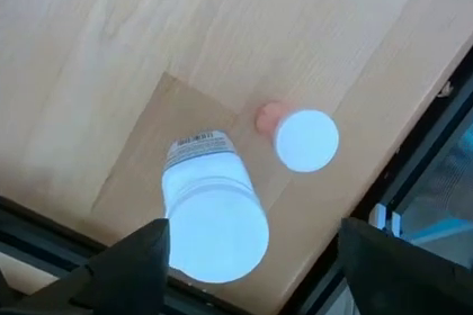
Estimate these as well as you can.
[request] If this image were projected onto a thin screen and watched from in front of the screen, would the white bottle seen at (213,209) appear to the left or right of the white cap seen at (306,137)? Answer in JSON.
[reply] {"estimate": "left"}
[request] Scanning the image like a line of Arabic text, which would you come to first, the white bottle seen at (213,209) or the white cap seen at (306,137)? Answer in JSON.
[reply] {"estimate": "the white cap"}
